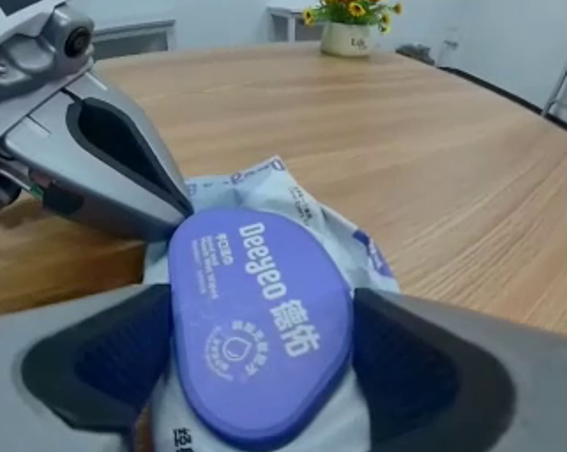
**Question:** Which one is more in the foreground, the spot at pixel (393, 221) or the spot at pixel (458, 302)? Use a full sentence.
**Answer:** When the spot at pixel (393, 221) and the spot at pixel (458, 302) are compared by distance to the camera, the closer is the spot at pixel (458, 302).

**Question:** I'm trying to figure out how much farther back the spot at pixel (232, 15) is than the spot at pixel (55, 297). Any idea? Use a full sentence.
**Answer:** The depth of the spot at pixel (232, 15) minus the depth of the spot at pixel (55, 297) comes out to 1.745 m.

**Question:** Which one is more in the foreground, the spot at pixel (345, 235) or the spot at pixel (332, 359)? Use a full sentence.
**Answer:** Comparing how far the spot at pixel (345, 235) and the spot at pixel (332, 359) are from the camera, the nearer is the spot at pixel (332, 359).

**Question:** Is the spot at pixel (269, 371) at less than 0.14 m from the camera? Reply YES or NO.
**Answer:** YES

